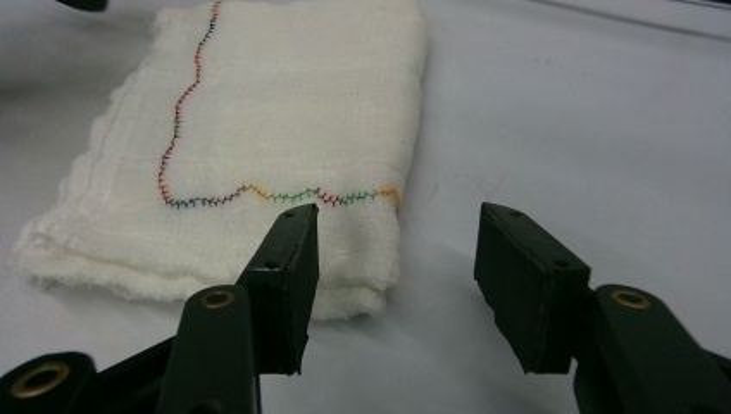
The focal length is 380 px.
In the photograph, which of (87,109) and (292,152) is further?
(87,109)

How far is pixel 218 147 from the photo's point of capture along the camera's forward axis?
0.464 feet

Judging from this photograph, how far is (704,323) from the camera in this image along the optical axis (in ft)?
0.338

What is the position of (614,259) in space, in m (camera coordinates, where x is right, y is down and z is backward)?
(0.077, 0.016, -0.115)

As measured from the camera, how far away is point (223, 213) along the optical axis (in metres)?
0.128

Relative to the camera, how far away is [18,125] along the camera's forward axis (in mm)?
185

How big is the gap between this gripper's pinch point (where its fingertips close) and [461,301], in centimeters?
3.1

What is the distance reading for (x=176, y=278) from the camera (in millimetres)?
123

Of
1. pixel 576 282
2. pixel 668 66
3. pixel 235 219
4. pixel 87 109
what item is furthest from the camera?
pixel 87 109

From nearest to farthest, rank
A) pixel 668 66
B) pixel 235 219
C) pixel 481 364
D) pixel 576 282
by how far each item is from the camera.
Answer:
pixel 576 282 → pixel 481 364 → pixel 235 219 → pixel 668 66

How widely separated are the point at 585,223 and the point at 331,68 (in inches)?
4.34

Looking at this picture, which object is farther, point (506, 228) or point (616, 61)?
point (616, 61)

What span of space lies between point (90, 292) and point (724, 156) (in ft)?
0.743

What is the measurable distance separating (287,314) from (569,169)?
0.373 ft

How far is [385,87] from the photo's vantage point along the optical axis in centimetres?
14.4

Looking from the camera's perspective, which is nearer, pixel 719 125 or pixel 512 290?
pixel 512 290

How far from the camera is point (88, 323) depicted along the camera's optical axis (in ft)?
0.416

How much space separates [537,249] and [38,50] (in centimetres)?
28.4

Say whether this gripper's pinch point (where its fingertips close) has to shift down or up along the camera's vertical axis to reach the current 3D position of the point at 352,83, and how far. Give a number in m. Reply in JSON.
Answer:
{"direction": "up", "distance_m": 0.055}

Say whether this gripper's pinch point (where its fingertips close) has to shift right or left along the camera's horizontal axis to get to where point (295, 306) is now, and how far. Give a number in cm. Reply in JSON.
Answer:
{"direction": "left", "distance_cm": 2.2}

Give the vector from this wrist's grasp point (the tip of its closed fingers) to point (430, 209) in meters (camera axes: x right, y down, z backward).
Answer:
(0.014, -0.005, -0.020)

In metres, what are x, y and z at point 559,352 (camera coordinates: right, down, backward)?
(0.036, 0.027, -0.070)

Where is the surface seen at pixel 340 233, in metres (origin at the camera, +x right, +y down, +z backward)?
(-0.008, 0.008, -0.117)

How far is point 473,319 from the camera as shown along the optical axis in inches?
4.39

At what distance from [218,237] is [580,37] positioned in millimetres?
174

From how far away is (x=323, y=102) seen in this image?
0.144 m
